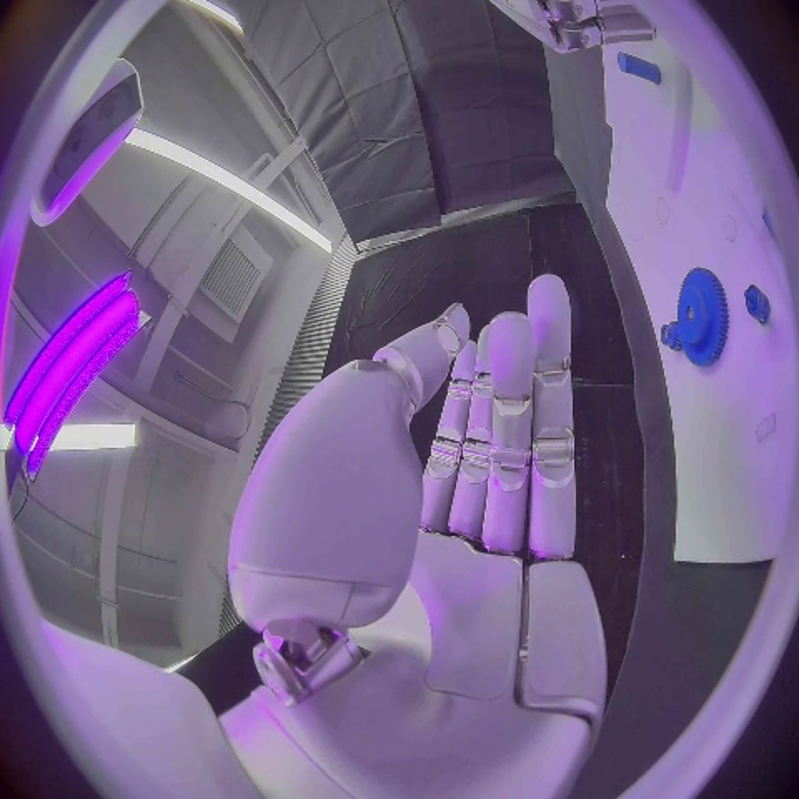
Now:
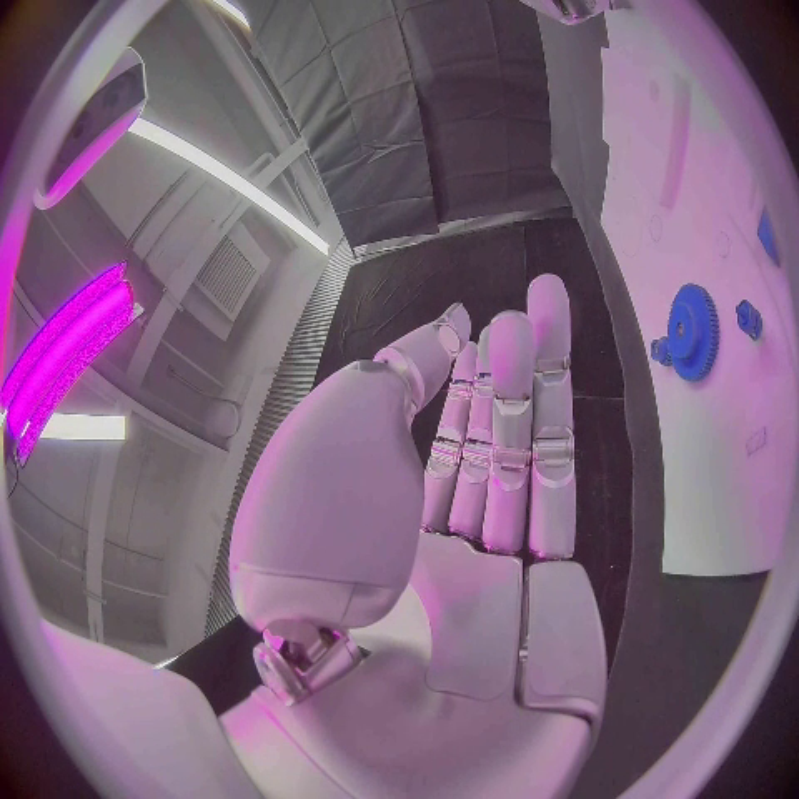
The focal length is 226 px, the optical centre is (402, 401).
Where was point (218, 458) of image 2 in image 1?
[229, 460]
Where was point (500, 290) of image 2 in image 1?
[505, 279]
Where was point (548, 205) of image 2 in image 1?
[552, 191]
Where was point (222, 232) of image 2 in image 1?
[224, 235]
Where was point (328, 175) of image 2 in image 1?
[328, 172]
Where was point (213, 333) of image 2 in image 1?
[220, 336]
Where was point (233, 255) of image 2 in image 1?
[237, 258]
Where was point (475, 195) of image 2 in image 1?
[477, 184]
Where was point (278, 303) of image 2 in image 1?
[283, 303]
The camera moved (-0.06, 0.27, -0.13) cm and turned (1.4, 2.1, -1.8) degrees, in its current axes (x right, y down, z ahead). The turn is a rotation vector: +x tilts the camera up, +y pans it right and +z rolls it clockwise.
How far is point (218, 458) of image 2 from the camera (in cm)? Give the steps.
In image 1: (229, 460)
Lens distortion: too large to triangulate
Depth ≈ 139.6 cm
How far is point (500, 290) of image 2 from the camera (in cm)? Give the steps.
In image 1: (505, 279)
Lens distortion: too large to triangulate
Depth ≈ 83.9 cm
